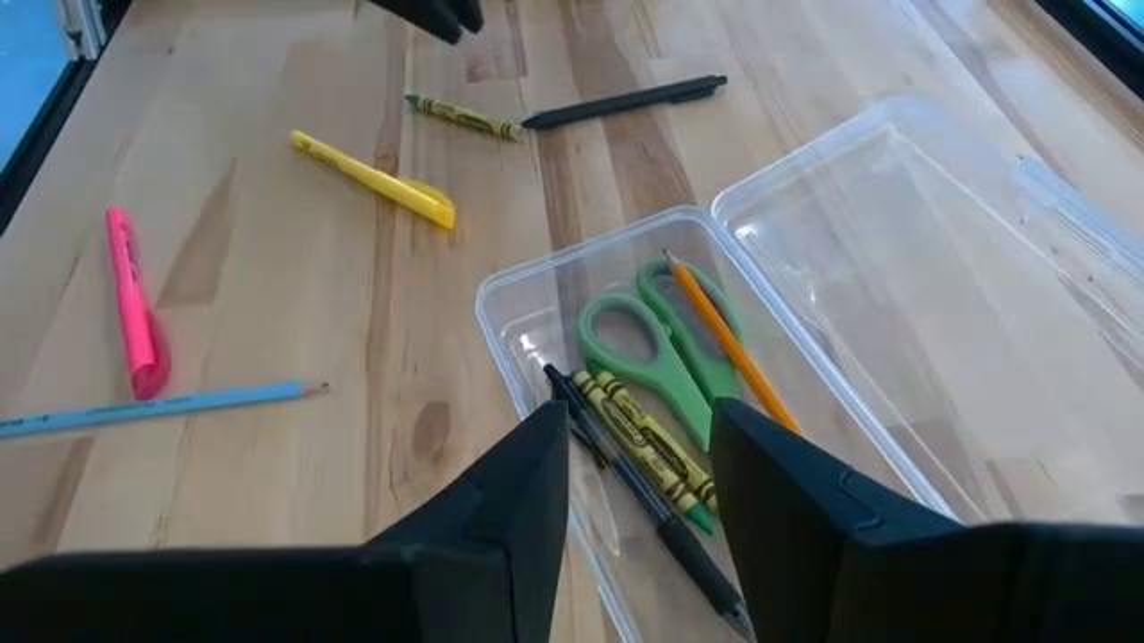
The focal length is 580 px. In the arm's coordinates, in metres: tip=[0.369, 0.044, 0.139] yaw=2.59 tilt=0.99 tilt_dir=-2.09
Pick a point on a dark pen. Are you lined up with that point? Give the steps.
Dark pen: at (672, 533)
Spot straight below the gripper: (630, 595)
Gap right in the image ≈ 0.018 m
Gap up in the image ≈ 0.022 m
Image right, in the arm's axes = (cos(yaw), sin(yaw)) = (cos(2.59), sin(2.59)) = (-0.852, 0.524)
Image up, in the arm's axes = (-sin(yaw), cos(yaw)) = (-0.524, -0.852)
Move = gap right × image right + gap up × image up = 0.018 × (-0.852, 0.524) + 0.022 × (-0.524, -0.852) = (-0.027, -0.009) m
New position = tip + move = (0.369, 0.044) + (-0.027, -0.009) = (0.342, 0.035) m
Distance to move = √((-0.027)² + (-0.009)²) = 0.028 m
Lined up (within 0.02 m)? 0.028 ≥ 0.02, so no
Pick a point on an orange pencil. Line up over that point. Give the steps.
Orange pencil: at (760, 386)
Spot straight below the gripper: (630, 595)
Gap right in the image ≈ 0.065 m
Gap up in the image ≈ 0.088 m
Image right, in the arm's axes = (cos(yaw), sin(yaw)) = (cos(2.59), sin(2.59)) = (-0.852, 0.524)
Image up, in the arm's axes = (-sin(yaw), cos(yaw)) = (-0.524, -0.852)
Move = gap right × image right + gap up × image up = 0.065 × (-0.852, 0.524) + 0.088 × (-0.524, -0.852) = (-0.101, -0.041) m
New position = tip + move = (0.369, 0.044) + (-0.101, -0.041) = (0.268, 0.003) m
Distance to move = √((-0.101)² + (-0.041)²) = 0.109 m
Already lined up (within 0.02 m)? 0.109 ≥ 0.02, so no
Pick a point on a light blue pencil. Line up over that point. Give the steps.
Light blue pencil: at (29, 425)
Spot straight below the gripper: (630, 595)
Gap right in the image ≈ -0.277 m
Gap up in the image ≈ 0.071 m
Image right, in the arm's axes = (cos(yaw), sin(yaw)) = (cos(2.59), sin(2.59)) = (-0.852, 0.524)
Image up, in the arm's axes = (-sin(yaw), cos(yaw)) = (-0.524, -0.852)
Move = gap right × image right + gap up × image up = -0.277 × (-0.852, 0.524) + 0.071 × (-0.524, -0.852) = (0.199, -0.206) m
New position = tip + move = (0.369, 0.044) + (0.199, -0.206) = (0.568, -0.162) m
Distance to move = √(0.199² + (-0.206)²) = 0.286 m
Already lined up (within 0.02 m)? 0.286 ≥ 0.02, so no
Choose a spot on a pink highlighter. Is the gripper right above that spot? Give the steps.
Pink highlighter: at (145, 340)
Spot straight below the gripper: (630, 595)
Gap right in the image ≈ -0.234 m
Gap up in the image ≈ 0.113 m
Image right, in the arm's axes = (cos(yaw), sin(yaw)) = (cos(2.59), sin(2.59)) = (-0.852, 0.524)
Image up, in the arm's axes = (-sin(yaw), cos(yaw)) = (-0.524, -0.852)
Move = gap right × image right + gap up × image up = -0.234 × (-0.852, 0.524) + 0.113 × (-0.524, -0.852) = (0.140, -0.219) m
New position = tip + move = (0.369, 0.044) + (0.140, -0.219) = (0.509, -0.175) m
Distance to move = √(0.140² + (-0.219)²) = 0.260 m
Lined up (within 0.02 m)? 0.260 ≥ 0.02, so no
